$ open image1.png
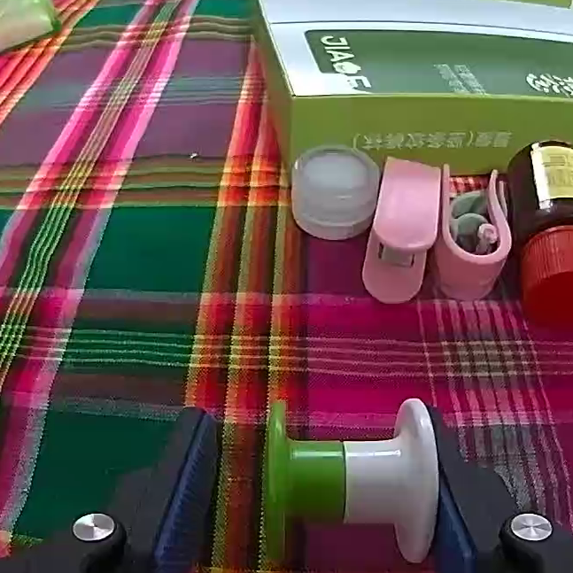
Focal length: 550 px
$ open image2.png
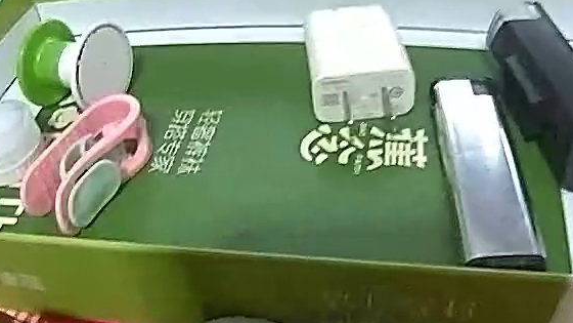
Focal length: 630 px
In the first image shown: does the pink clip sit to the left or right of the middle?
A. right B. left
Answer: A.
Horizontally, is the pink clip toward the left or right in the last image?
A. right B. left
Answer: B.
